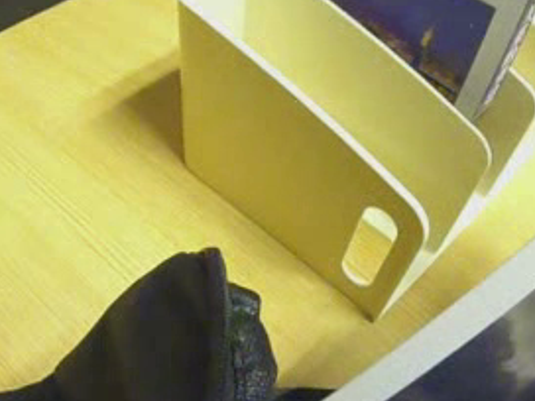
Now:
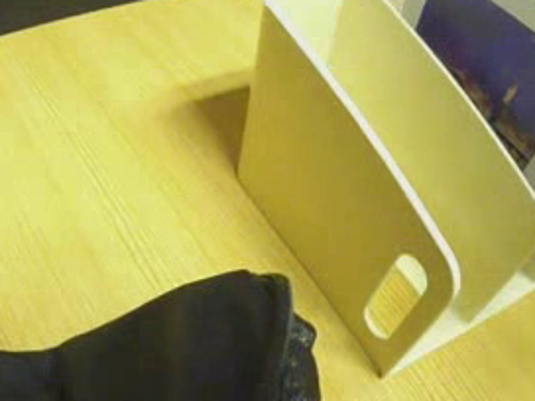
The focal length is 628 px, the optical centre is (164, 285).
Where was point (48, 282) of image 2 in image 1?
[40, 312]
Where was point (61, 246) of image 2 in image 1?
[43, 273]
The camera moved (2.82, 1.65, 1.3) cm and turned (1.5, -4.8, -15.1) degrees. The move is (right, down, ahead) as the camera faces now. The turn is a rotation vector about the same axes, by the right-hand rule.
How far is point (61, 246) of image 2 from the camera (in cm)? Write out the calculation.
Match in image 1: (43, 273)
Lens distortion: too large to triangulate
Depth by eye ≈ 46.3 cm
